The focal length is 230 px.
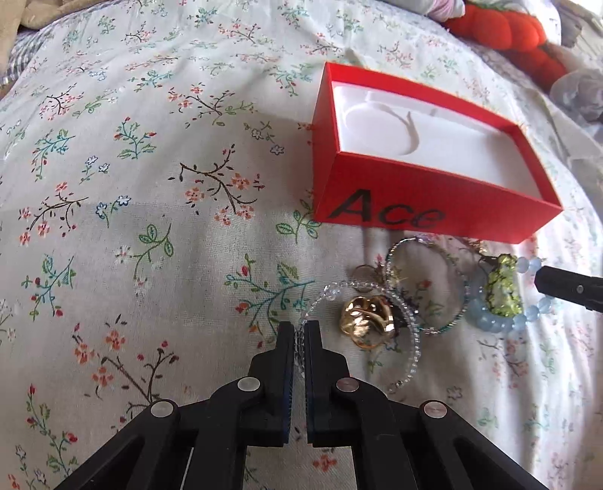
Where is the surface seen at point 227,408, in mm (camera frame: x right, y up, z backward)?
(-20, -42, -65)

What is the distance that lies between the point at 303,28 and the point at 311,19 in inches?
0.96

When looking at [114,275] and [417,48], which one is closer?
[114,275]

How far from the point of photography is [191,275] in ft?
0.439

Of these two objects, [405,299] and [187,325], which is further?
[405,299]

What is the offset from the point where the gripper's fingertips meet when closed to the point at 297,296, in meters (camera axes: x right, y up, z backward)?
(-0.002, 0.013, -0.011)

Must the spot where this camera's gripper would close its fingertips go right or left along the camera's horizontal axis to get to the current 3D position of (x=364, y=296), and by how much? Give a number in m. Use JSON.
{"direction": "right", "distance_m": 0.033}

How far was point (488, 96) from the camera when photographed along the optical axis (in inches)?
13.13

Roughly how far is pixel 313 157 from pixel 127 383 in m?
0.178

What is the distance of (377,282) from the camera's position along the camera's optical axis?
6.10 inches

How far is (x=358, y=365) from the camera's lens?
0.433ft

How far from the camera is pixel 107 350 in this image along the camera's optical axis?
10.6 centimetres

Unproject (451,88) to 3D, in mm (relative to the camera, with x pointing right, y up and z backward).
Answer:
(231, 256, -325)

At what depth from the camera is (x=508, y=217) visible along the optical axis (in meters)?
0.147

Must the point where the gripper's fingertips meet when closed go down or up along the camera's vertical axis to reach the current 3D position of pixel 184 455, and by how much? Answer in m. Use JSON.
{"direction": "down", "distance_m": 0.022}

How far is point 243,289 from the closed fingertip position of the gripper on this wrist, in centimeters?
3.5

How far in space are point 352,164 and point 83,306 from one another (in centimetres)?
15.3

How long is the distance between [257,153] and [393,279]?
0.386 feet

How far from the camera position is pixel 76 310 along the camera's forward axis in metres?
0.108

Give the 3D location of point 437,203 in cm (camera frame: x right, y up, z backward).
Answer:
(7.6, 2.8, -14.1)

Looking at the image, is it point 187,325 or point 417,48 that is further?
point 417,48

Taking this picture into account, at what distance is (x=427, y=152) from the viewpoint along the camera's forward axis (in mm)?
157

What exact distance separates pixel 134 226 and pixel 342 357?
12.7cm

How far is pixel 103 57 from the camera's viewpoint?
21.8 centimetres

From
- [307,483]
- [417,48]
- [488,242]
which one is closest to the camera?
[307,483]

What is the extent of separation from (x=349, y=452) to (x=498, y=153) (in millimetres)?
229

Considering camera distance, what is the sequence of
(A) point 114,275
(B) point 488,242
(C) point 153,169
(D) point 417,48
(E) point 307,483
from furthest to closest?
1. (D) point 417,48
2. (B) point 488,242
3. (C) point 153,169
4. (A) point 114,275
5. (E) point 307,483
